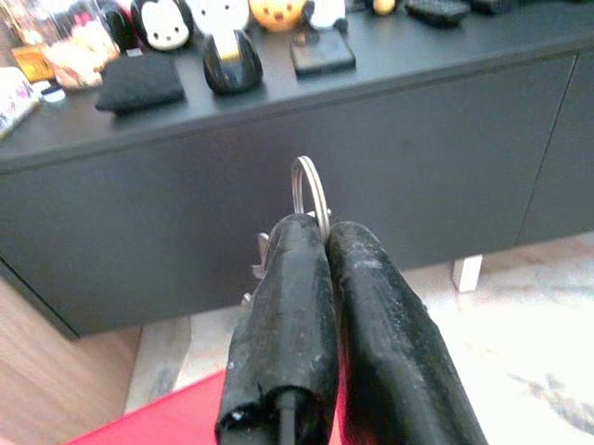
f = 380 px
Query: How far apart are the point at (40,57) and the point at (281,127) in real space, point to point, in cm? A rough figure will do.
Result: The point at (40,57) and the point at (281,127) are 46 cm apart.
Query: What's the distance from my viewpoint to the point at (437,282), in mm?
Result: The range from the camera to the point at (437,282) is 908 mm.
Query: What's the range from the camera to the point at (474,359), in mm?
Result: Along the camera's viewing axis, the point at (474,359) is 755 mm out.
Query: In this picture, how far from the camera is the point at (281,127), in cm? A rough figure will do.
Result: The point at (281,127) lies at roughly 46 cm from the camera.
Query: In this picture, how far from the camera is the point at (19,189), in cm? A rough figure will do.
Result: Measured from the camera, the point at (19,189) is 46 cm away.
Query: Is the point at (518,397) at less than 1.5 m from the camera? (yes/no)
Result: yes
